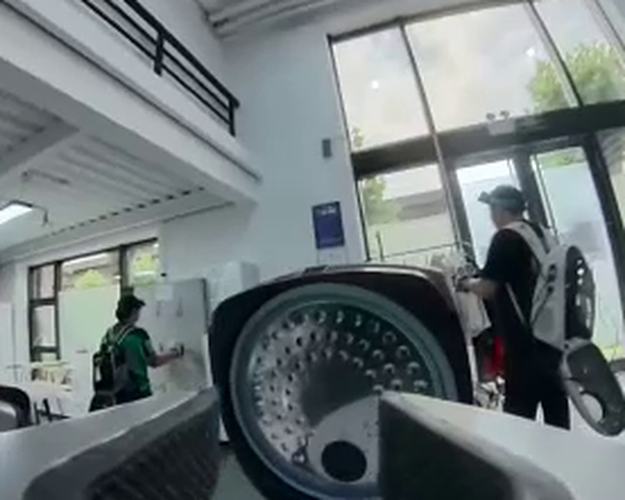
<question>what depth is the point at <157, 62> at
(A) 0.73 metres
(B) 4.59 metres
(C) 2.49 metres
(D) 1.35 metres</question>
<answer>C</answer>
<question>Compute the norm of the vector from the point at <157, 62> to the point at <318, 91>.
(A) 3.28 metres
(B) 1.83 metres
(C) 0.57 metres
(D) 1.03 metres</question>
<answer>B</answer>
<question>The point at <186, 132> — depth?
(A) 2.51 metres
(B) 1.53 metres</question>
<answer>A</answer>
